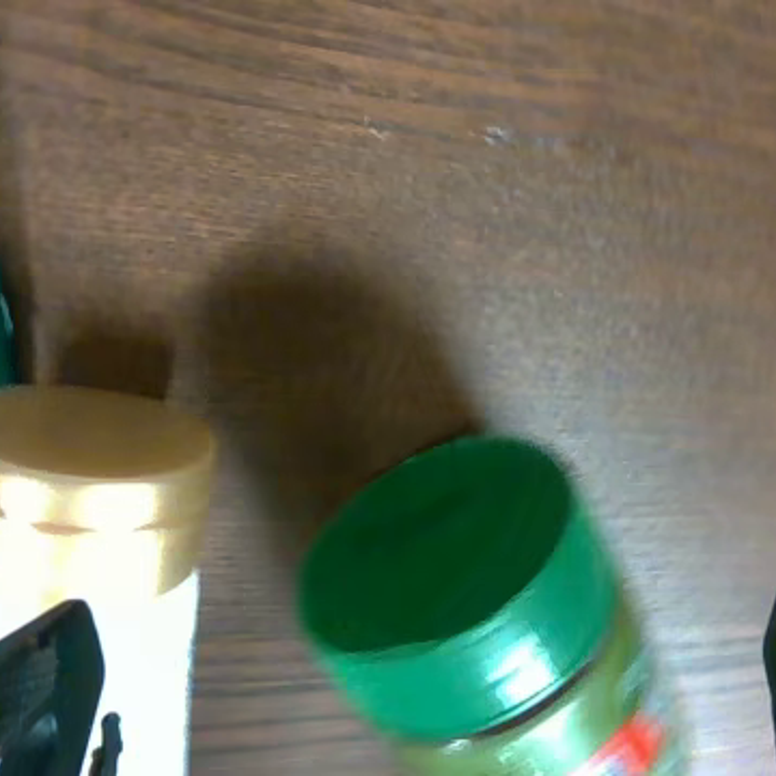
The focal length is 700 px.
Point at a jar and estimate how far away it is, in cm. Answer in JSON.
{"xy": [470, 624], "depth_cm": 12.3}
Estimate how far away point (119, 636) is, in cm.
12.7
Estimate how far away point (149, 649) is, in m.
0.133
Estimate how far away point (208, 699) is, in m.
0.187
